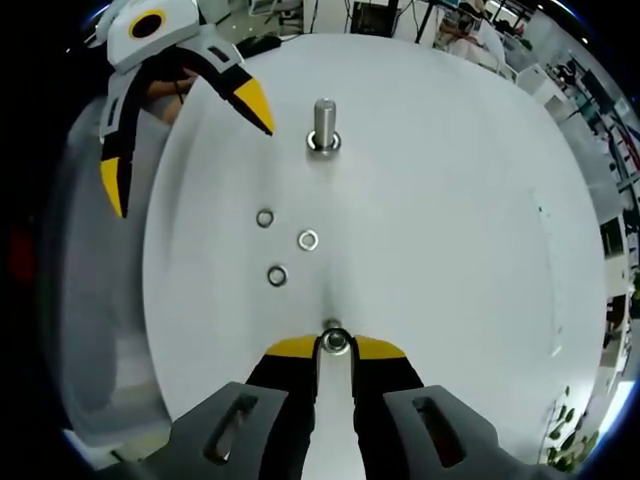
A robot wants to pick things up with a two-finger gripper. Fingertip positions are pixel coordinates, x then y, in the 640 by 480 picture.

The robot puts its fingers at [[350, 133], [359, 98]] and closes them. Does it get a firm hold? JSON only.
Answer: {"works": false, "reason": "slips"}

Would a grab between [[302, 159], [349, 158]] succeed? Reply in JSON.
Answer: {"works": false, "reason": "misses"}

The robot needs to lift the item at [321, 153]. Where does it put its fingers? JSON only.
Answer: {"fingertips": [[303, 128], [345, 128]]}

